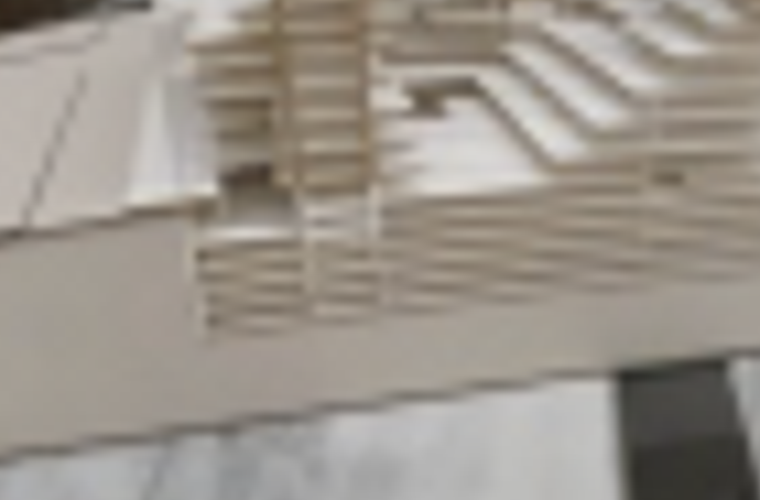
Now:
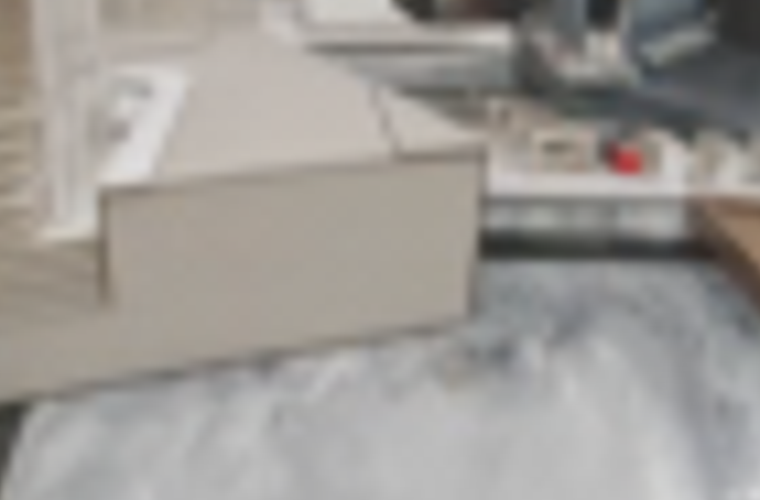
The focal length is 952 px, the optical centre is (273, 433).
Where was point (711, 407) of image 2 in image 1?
out of view
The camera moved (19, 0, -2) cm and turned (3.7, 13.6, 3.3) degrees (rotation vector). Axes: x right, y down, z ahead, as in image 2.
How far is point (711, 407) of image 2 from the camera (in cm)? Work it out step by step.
Same point in image 1: out of view, so can't triangulate
Estimated depth ≈ 37.7 cm
